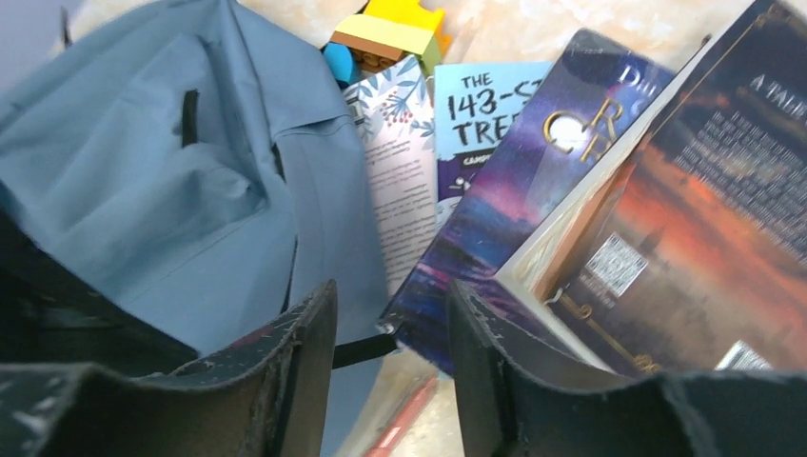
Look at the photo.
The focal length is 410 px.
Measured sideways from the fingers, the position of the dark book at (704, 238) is 14.4 centimeters right.
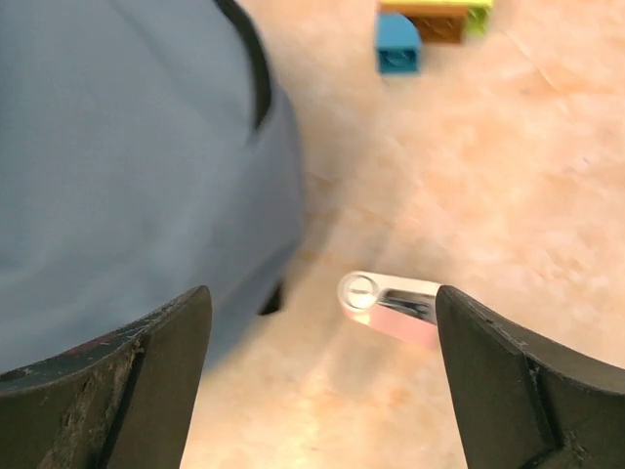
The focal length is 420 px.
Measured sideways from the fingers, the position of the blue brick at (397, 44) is 4.8 centimeters right.
